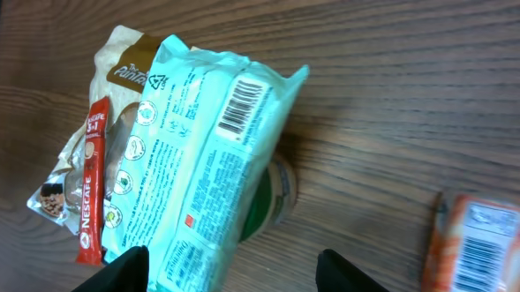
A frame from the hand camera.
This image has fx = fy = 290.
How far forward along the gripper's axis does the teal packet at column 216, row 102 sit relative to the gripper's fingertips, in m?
0.059 m

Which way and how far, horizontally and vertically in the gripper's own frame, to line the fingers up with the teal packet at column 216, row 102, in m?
0.009 m to the left, then 0.039 m up

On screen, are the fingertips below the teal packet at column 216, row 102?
yes

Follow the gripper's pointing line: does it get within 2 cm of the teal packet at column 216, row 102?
no

